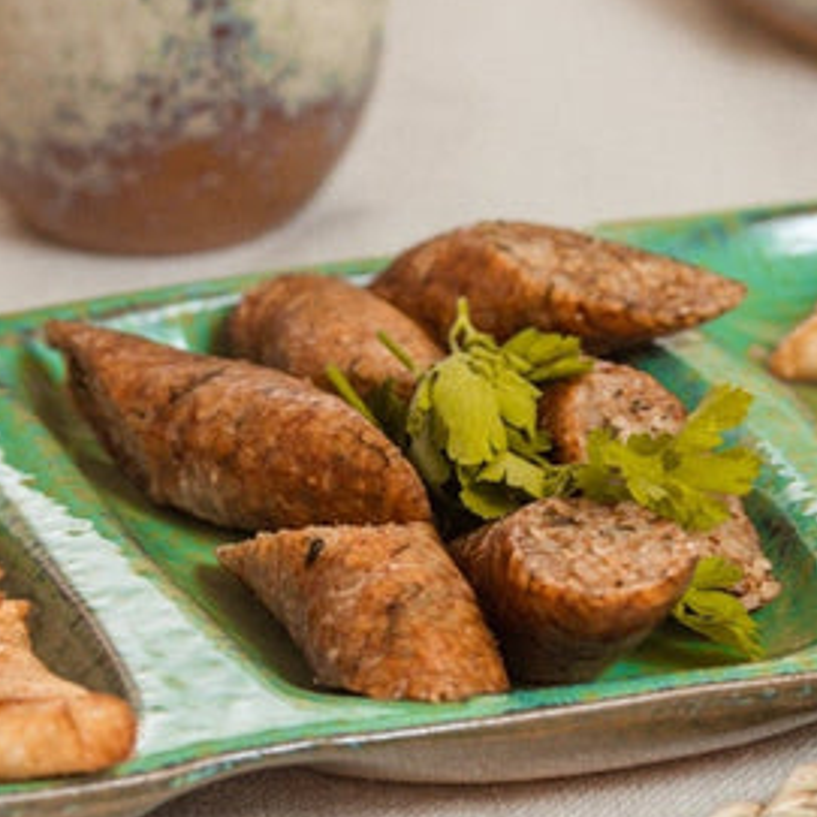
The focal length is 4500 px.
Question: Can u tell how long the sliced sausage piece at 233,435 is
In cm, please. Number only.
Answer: 6.8

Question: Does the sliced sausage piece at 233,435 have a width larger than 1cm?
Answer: yes

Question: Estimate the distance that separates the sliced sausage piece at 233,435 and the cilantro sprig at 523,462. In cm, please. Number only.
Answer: 4.8

